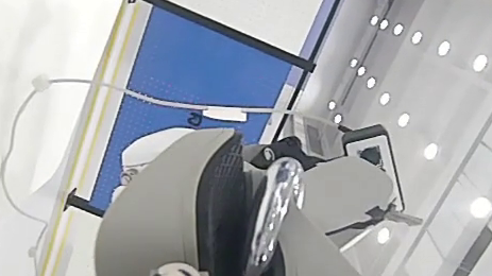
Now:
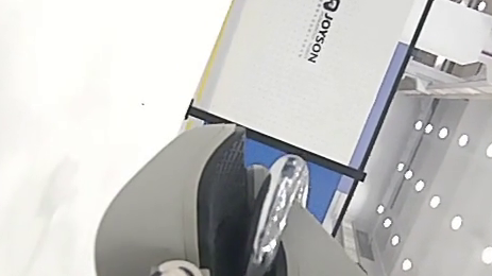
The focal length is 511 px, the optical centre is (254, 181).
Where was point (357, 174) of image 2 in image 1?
[307, 65]
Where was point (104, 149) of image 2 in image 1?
[52, 5]
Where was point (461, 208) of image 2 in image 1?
[409, 105]
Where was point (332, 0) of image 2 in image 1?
out of view
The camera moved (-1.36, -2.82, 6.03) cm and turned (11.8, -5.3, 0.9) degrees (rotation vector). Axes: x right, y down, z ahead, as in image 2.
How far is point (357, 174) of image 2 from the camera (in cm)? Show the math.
In image 1: (307, 65)
Lens distortion: small
With the camera's turn undone = (307, 65) rotated by (-11.8, 5.3, -0.9) degrees = (353, 170)
Parallax in x = 353 - 357 = -4 px, too small to triangulate
Depth by eye ≈ 305.8 cm
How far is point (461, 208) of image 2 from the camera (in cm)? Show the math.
In image 1: (409, 105)
Lens distortion: small
With the camera's turn undone = (409, 105) rotated by (-11.8, 5.3, -0.9) degrees = (460, 207)
Parallax in x = 460 - 461 = -1 px, too small to triangulate
Depth by eye ≈ 1272.3 cm
